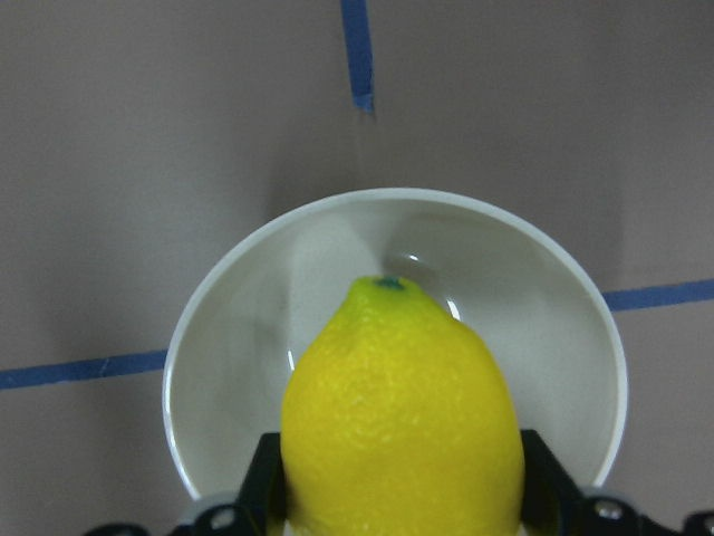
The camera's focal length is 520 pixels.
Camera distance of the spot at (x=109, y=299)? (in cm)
23.6 cm
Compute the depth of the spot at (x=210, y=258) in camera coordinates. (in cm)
23.0 cm
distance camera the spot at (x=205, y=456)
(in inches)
7.2 in
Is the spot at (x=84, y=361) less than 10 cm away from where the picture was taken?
no
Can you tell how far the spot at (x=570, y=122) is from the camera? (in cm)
21.1 cm
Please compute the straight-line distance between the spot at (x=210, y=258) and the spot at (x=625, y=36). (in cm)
19.2 cm
